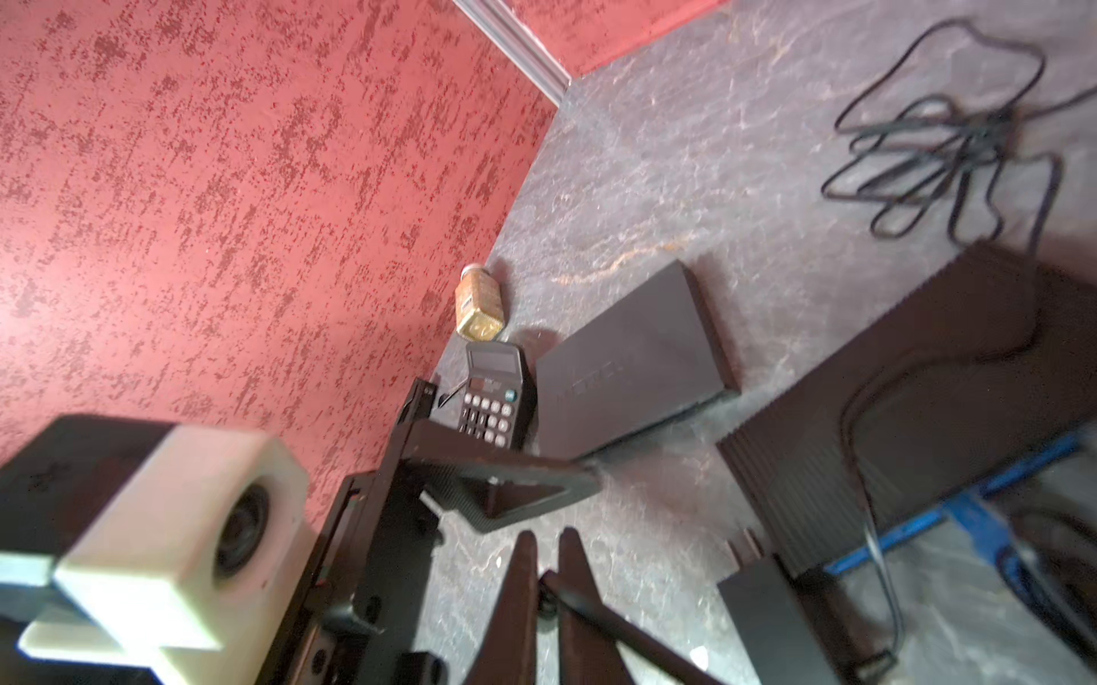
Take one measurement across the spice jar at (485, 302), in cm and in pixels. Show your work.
True size ≈ 6.2 cm
Endpoints: (455, 303), (503, 302)
Apparent size = √((503 - 455)² + (303 - 302)²) = 48 px
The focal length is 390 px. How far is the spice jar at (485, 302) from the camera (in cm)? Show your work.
Depth = focal length × true size / apparent size = 390 × 6.2 / 48 = 50.4 cm
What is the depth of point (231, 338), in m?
0.544
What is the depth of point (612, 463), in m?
0.296
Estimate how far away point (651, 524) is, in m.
0.253
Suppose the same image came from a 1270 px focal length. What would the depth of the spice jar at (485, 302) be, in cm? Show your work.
Depth = focal length × true size / apparent size = 1270 × 6.2 / 48 = 164.0 cm
